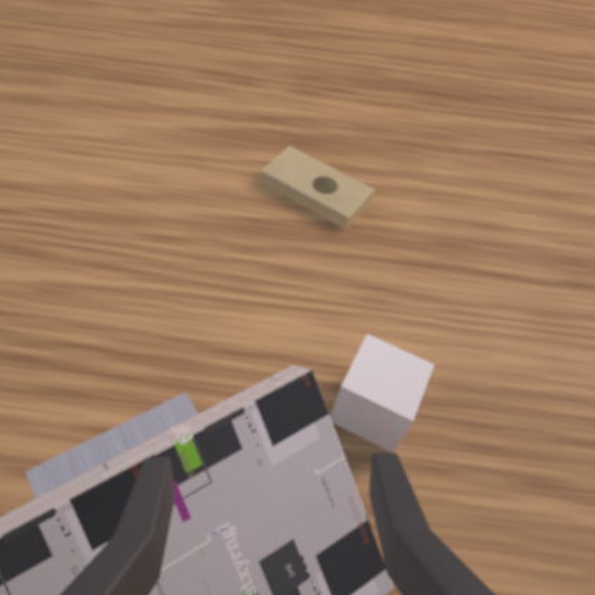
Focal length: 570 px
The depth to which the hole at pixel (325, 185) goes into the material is 0.8 centimeters.
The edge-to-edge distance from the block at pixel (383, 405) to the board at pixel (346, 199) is 9.2 centimeters.
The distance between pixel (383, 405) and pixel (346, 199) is 14.2 centimeters.
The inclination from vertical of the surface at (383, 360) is 90 degrees.
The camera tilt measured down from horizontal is 52 degrees.
